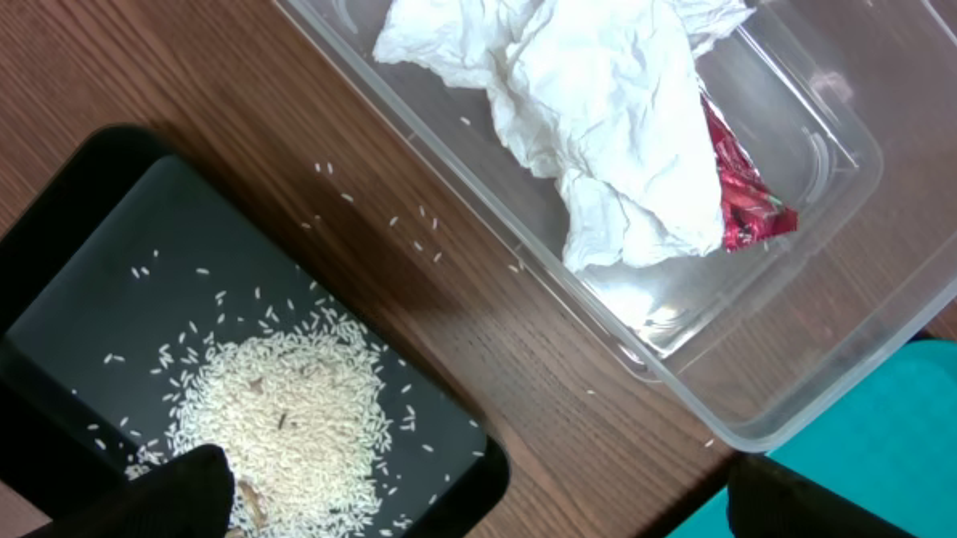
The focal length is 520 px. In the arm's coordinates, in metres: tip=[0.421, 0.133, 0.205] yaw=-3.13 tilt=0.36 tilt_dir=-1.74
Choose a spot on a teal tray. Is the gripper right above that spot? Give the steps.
Teal tray: at (896, 448)
Going straight down, the gripper lands at: (457, 311)
Gap right in the picture ≈ 0.276 m
Gap up in the picture ≈ -0.087 m
Picture right, in the arm's axes = (cos(yaw), sin(yaw)) = (cos(-3.13), sin(-3.13)) = (-1.000, -0.012)
Picture up, in the arm's axes = (-sin(yaw), cos(yaw)) = (0.012, -1.000)
Move = gap right · picture right + gap up · picture up = 0.276 · (-1.000, -0.012) + (-0.087) · (0.012, -1.000) = (-0.277, 0.084) m
Goal = tip + move = (0.421, 0.133) + (-0.277, 0.084) = (0.144, 0.217) m
Length of the move = √((-0.277)² + 0.084²) = 0.289 m
Lined up (within 0.02 m)? 0.289 ≥ 0.02, so no
